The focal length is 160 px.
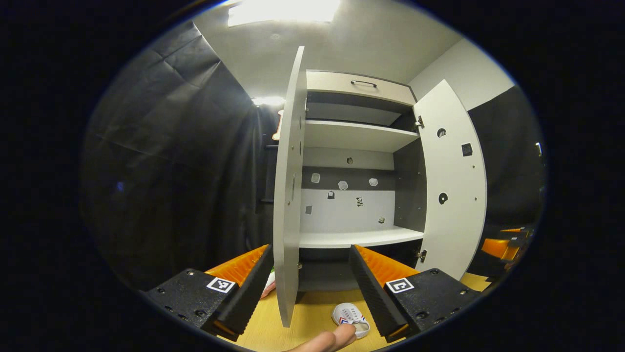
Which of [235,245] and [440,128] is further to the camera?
[235,245]

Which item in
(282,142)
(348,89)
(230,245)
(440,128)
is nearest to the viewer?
(282,142)

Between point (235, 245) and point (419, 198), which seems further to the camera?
point (235, 245)

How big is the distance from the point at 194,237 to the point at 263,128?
1.001m

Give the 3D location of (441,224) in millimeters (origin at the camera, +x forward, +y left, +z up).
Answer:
(354, -418, -176)

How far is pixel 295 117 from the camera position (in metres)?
0.256

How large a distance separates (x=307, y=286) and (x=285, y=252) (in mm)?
353

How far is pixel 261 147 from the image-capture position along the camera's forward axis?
111.3 centimetres

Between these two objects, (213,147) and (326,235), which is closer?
(326,235)

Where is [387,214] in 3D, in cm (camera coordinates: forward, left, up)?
(67.8, -36.7, -21.0)

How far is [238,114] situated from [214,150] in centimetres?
39.1

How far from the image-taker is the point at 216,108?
0.702m

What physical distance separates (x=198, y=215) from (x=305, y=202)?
56.4cm

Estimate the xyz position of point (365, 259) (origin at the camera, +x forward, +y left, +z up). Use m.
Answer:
(0.117, -0.048, -0.085)

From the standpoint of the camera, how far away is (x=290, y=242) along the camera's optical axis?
0.775 feet

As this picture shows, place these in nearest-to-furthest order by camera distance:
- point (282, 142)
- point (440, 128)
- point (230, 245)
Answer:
point (282, 142)
point (440, 128)
point (230, 245)

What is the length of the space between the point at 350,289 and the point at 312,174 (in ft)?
1.854

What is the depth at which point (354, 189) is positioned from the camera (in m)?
0.704

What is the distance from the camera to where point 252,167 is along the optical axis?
1022mm

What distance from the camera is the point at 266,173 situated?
42.71 inches

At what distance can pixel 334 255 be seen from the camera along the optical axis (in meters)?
0.624

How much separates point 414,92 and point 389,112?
233 millimetres

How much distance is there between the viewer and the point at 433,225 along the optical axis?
0.389 metres
